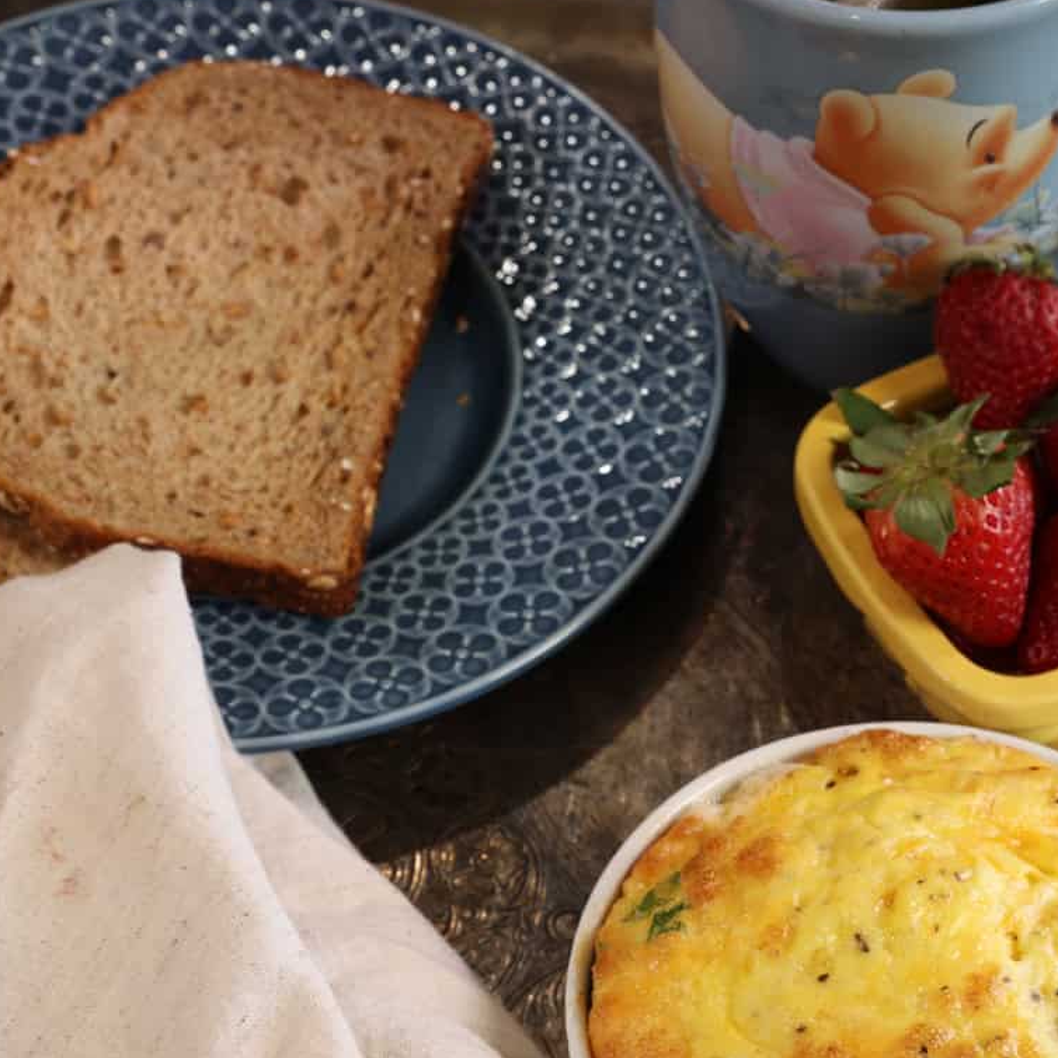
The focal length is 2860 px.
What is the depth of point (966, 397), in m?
0.454
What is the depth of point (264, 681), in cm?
45.8
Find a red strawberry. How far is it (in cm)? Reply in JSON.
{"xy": [943, 511], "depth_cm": 42.5}
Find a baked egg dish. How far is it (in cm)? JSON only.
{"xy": [916, 1013], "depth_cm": 38.1}
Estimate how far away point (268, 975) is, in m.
0.386
